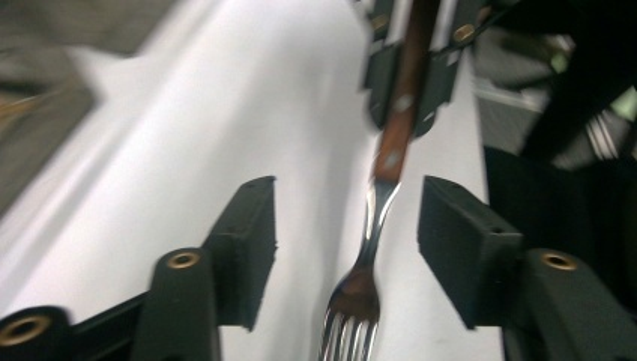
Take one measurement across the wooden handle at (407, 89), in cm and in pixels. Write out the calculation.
Physical size ≈ 1.0 cm
Edges: (396, 86), (419, 92)
Size in pixels = √((419 - 396)² + (92 - 86)²) = 24 px
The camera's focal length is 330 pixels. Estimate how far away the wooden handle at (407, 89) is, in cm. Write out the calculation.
Distance = focal length × physical size / size in pixels = 330 × 1.0 / 24 = 13.8 cm
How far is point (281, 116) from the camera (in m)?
0.23
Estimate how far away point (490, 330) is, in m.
0.17
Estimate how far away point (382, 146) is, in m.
0.15
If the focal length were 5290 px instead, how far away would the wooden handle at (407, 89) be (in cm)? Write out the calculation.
Distance = focal length × physical size / size in pixels = 5290 × 1.0 / 24 = 220.4 cm
